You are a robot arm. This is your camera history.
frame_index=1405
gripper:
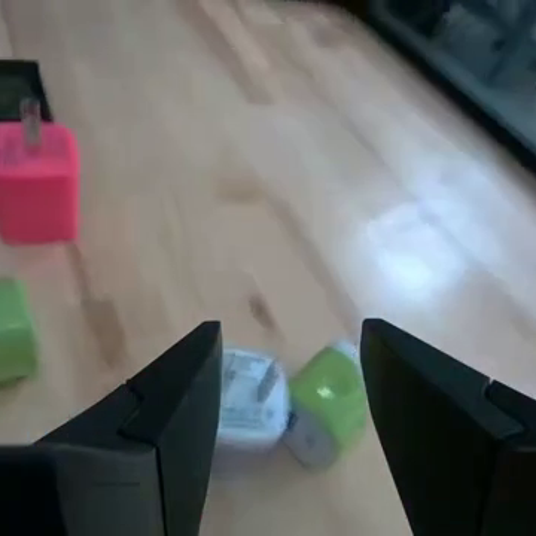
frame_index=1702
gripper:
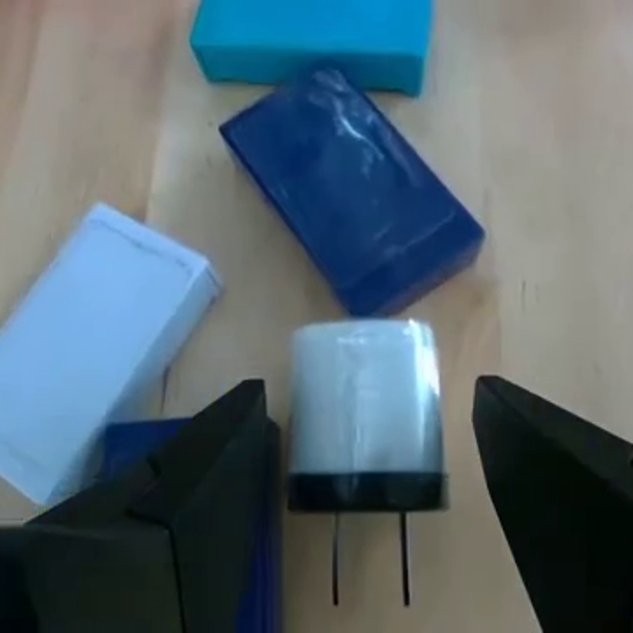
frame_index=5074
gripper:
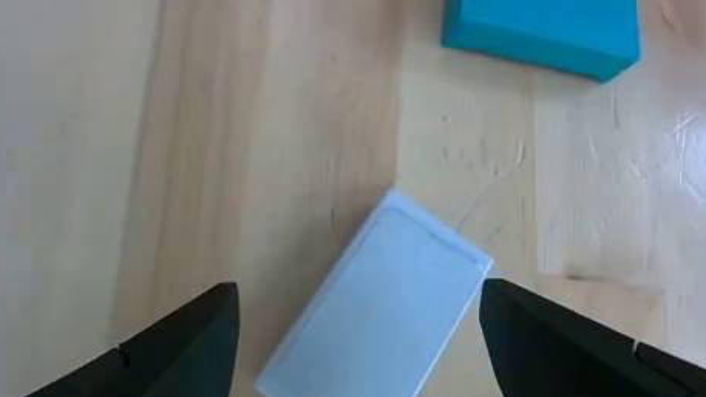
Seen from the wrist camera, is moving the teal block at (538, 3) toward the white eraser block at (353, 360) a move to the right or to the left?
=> left
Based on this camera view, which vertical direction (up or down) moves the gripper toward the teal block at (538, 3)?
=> up
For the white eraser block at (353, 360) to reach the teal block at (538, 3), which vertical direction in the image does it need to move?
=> up
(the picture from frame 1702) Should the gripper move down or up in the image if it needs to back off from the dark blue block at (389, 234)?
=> down
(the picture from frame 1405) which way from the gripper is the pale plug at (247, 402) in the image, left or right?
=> left
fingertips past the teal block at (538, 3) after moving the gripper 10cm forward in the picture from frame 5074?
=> yes
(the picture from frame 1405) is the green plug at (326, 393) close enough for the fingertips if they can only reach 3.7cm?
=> no
